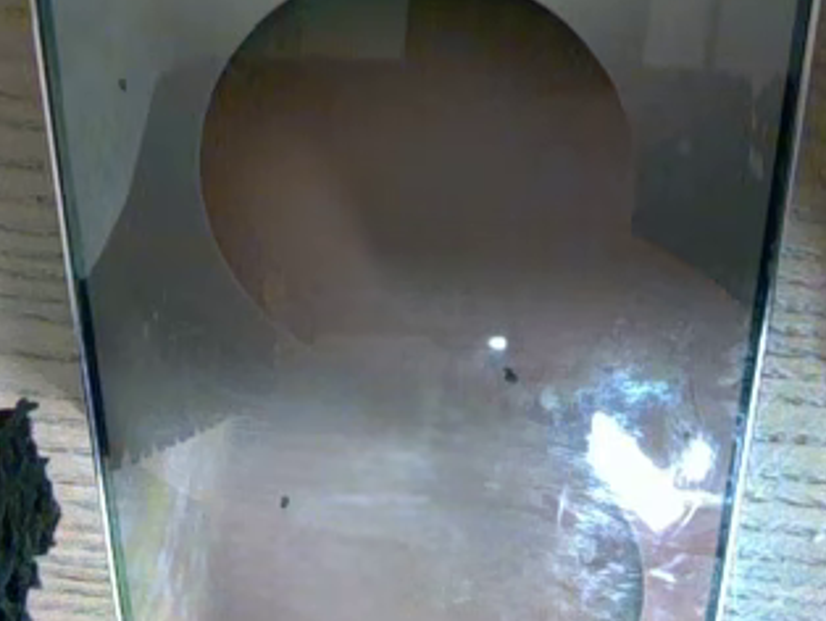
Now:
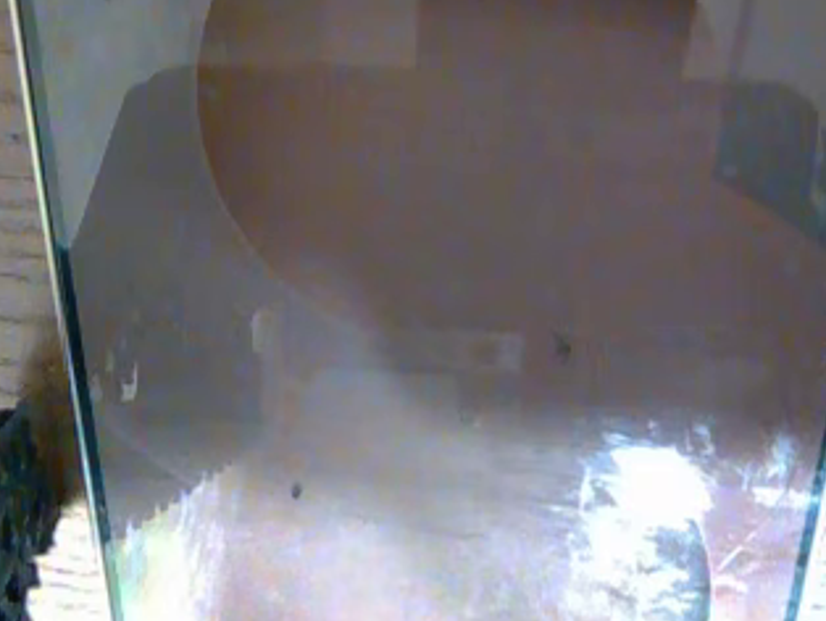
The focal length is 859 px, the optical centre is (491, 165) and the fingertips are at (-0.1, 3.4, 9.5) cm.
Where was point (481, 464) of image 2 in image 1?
[444, 475]
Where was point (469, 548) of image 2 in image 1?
[436, 548]
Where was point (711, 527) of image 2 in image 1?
[642, 526]
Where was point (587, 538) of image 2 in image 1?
[536, 537]
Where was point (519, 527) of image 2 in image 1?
[478, 529]
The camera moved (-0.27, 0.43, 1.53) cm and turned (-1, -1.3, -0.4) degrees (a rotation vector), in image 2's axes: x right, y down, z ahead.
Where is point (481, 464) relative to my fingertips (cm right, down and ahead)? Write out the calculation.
In image 1: (444, 475)
Lens distortion: small
Without the rotation = (444, 475) rotated by (1, 1.3, 0.4) degrees = (462, 458)
Parallax in x = 462 − 481 = -19 px
Pixels from centre = 462 − 491 = -29 px
Depth = (focal length × move right − pixels from centre × move ahead) ÷ parallax = (859 × (-0.27) − (-29) × 1.53) ÷ (-19) = (-231.93 − (-44.37)) ÷ (-19) = -187.56 ÷ (-19) = 9.9 cm
Right of the camera = (x − centre x) × depth ÷ focal length = (481 − 491) × 9.9 ÷ 859 = -0.1 cm
Down from the camera = (y − centre y) × depth ÷ focal length = (464 − 165) × 9.9 ÷ 859 = 3.4 cm
Offset = (right, down, depth) − fingertips = (-0.1, 3.4, 9.9) − (-0.1, 3.4, 9.5) = (0.0, 0.0, 0.4) cm
Between the fingers? yes
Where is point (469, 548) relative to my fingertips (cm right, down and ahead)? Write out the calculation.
In image 1: (436, 548)
Lens distortion: small, but there's too little parallax to triangulate reliably
Depth ≈ 9.6 cm
Right of the camera = (x − centre x) × depth ÷ focal length = (469 − 491) × 9.6 ÷ 859 = -0.2 cm
Down from the camera = (y − centre y) × depth ÷ focal length = (548 − 165) × 9.6 ÷ 859 = 4.3 cm
Offset = (right, down, depth) − fingertips = (-0.2, 4.3, 9.6) − (-0.1, 3.4, 9.5) = (-0.1, 0.9, 0.1) cm
Between the fingers? yes
